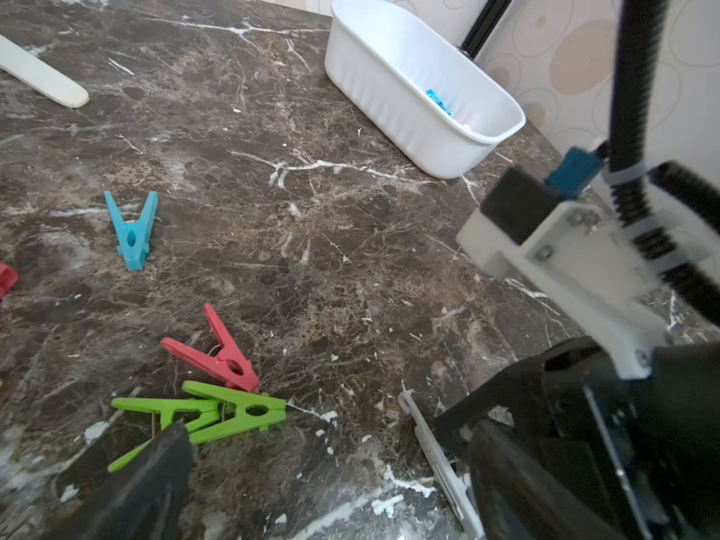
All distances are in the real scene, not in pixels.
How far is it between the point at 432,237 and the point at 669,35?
0.524 metres

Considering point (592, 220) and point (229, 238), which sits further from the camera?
point (229, 238)

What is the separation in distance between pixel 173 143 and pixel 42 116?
0.283 feet

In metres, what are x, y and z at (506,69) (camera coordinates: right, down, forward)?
(0.308, -0.401, 0.682)

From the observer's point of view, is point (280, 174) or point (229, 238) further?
point (280, 174)

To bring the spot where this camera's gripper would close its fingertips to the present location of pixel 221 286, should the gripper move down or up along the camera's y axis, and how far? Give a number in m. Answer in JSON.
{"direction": "up", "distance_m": 0.040}

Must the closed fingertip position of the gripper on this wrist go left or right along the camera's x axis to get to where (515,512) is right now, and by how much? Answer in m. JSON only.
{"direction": "right", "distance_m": 0.043}

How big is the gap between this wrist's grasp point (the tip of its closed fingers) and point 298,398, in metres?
0.092

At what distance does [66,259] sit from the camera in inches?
6.30

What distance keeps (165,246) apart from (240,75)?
8.73 inches

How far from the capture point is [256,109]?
29.6 centimetres

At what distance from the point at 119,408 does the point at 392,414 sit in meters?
0.154

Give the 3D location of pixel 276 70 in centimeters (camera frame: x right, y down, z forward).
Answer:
(-10.0, -21.9, 34.6)

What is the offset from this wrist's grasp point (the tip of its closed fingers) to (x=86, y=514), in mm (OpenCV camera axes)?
(-40, -8, -44)

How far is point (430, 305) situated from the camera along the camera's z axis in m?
0.263

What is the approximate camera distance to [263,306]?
0.652 feet

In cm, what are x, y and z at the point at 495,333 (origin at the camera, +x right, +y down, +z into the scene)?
(11.5, 5.1, 27.8)

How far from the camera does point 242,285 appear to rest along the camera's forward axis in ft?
0.654

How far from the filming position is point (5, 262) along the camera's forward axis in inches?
5.75

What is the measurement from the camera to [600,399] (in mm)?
109

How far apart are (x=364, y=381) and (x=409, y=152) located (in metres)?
0.249

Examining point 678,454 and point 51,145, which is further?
point 51,145

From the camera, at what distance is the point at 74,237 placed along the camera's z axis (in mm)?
167

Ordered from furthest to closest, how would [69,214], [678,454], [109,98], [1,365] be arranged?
[109,98] > [69,214] > [1,365] > [678,454]

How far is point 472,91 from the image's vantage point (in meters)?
0.421

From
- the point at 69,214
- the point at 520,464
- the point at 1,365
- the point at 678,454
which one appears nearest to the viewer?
the point at 520,464

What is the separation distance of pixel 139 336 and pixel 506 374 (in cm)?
18.9
